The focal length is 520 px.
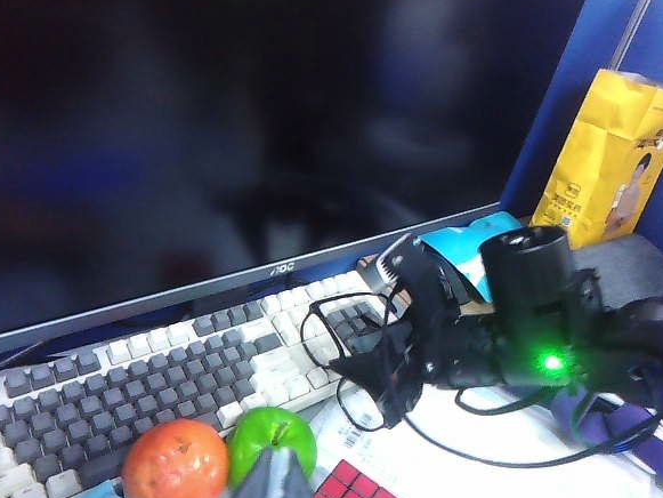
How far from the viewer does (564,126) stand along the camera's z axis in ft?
2.71

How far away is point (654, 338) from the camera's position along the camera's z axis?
1.055ft

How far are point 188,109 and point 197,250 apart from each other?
0.11 metres

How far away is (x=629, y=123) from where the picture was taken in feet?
2.22

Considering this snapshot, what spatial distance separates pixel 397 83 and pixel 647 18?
600 millimetres

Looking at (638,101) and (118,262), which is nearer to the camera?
(118,262)

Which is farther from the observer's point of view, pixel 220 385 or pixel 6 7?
pixel 220 385

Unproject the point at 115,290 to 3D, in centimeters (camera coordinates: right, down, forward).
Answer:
(-15.0, 2.9, 36.0)

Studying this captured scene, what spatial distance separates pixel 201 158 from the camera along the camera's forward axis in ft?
1.11

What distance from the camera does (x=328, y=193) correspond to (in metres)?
0.43

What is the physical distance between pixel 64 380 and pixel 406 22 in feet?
1.38

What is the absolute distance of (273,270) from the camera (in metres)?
0.45

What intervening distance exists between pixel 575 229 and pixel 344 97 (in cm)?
51.0

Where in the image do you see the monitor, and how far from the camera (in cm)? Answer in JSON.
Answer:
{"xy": [217, 143], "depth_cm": 34.0}

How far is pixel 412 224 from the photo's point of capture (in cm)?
53.1

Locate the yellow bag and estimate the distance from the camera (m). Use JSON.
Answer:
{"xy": [605, 154], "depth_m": 0.708}

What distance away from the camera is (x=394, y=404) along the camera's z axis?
1.265 feet

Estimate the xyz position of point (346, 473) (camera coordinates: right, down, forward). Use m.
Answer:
(0.012, 0.185, 0.429)

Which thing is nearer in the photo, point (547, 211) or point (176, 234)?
point (176, 234)
